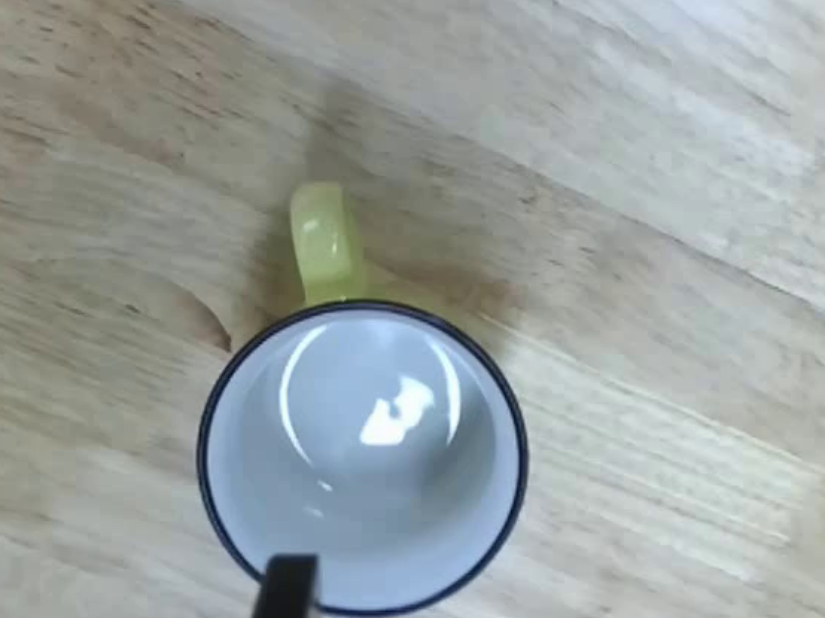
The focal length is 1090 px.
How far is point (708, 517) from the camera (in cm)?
41.2
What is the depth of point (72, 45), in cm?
36.3
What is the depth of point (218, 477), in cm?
32.1
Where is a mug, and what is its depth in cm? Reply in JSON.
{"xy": [365, 448], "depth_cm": 39.2}
